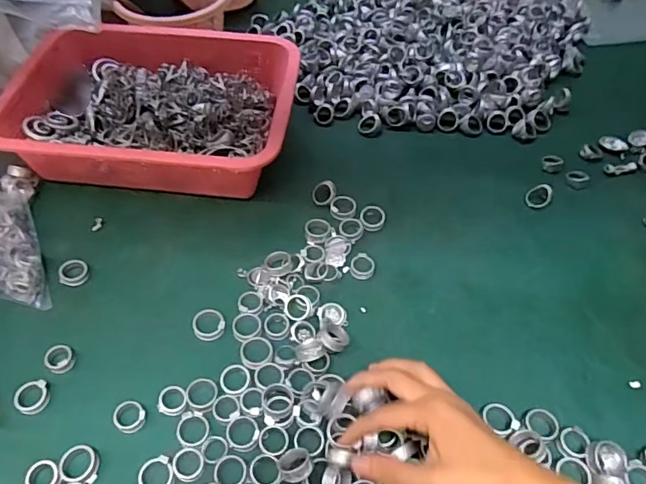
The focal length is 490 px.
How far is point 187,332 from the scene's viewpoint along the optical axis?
1.390 ft

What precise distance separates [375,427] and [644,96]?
0.601 meters

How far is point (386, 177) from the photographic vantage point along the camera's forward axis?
57.7cm

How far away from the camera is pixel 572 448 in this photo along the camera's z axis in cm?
38.8

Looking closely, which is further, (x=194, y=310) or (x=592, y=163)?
(x=592, y=163)

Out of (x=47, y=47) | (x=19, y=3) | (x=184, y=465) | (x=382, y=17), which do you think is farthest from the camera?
(x=382, y=17)

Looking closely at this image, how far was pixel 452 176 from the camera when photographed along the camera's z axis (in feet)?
1.908

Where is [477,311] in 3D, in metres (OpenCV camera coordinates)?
(0.139, 0.064, 0.458)

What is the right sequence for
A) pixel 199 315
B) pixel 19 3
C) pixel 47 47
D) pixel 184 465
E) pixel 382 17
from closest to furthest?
pixel 184 465, pixel 199 315, pixel 19 3, pixel 47 47, pixel 382 17

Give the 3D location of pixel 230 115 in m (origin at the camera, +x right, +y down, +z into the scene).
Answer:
(-0.106, -0.143, 0.562)

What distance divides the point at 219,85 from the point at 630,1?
27.87 inches

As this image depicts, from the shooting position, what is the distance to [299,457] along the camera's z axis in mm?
356

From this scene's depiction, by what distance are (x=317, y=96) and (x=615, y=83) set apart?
0.408 meters

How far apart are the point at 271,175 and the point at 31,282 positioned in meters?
0.271

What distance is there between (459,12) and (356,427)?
64.0cm

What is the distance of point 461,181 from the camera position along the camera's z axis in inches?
22.66

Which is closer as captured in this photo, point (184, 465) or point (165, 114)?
point (184, 465)

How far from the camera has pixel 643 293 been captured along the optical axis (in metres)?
0.484

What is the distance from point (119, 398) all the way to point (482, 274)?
346 millimetres

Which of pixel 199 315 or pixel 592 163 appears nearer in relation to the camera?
pixel 199 315

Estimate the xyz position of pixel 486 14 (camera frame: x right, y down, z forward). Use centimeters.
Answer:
(23.4, -32.8, 75.7)

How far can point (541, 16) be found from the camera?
75.7 centimetres

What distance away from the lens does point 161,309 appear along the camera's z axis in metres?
0.439
